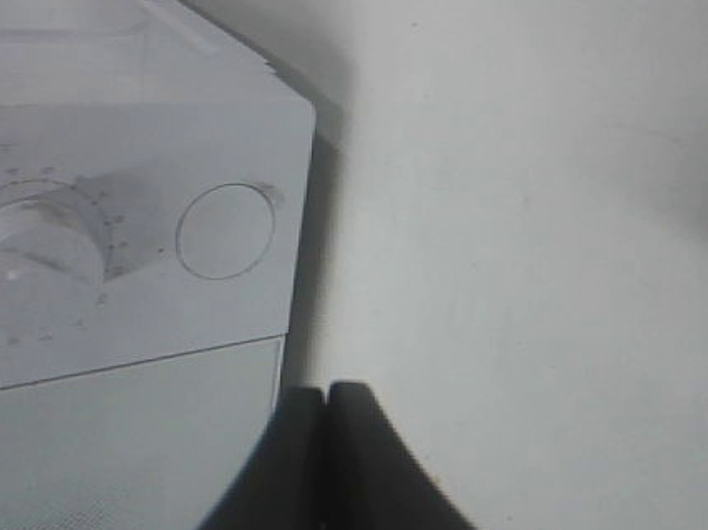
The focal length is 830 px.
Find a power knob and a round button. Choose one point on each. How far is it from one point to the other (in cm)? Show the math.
Power knob: pixel (35, 264), depth ≈ 23.2 cm
Round button: pixel (226, 227), depth ≈ 27.3 cm
Offset across the image ≈ 5.0 cm
Depth offset = 27.3 - 23.2 = 4.1 cm
Straight-line distance = √(offset across the image² + depth offset²) = √(5.0² + 4.1²) = 6.5 cm
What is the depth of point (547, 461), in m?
0.202
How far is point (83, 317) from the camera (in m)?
0.264
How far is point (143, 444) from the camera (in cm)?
30.0
